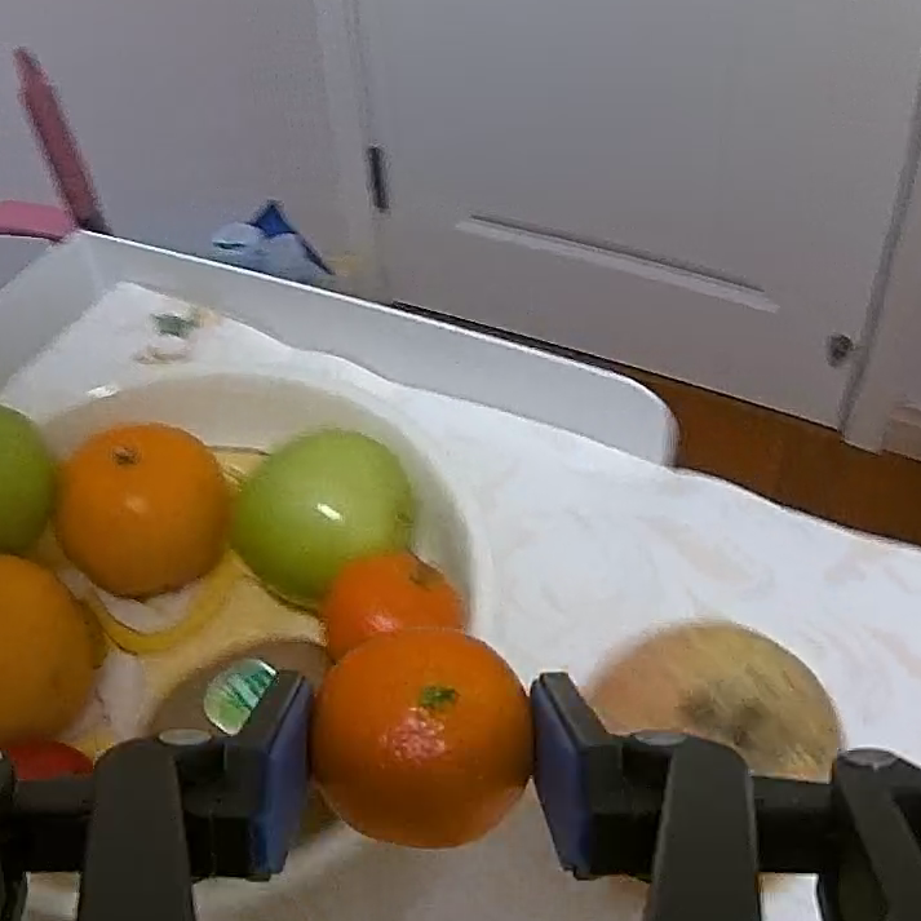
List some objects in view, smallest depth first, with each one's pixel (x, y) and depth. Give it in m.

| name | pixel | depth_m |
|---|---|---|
| orange fruit | [421, 736] | 0.125 |
| round wooden coaster | [730, 683] | 0.212 |
| brown kiwi | [189, 705] | 0.240 |
| orange fruit | [377, 594] | 0.248 |
| green apple | [322, 501] | 0.273 |
| orange fruit | [145, 509] | 0.287 |
| pink plastic handle | [65, 158] | 0.533 |

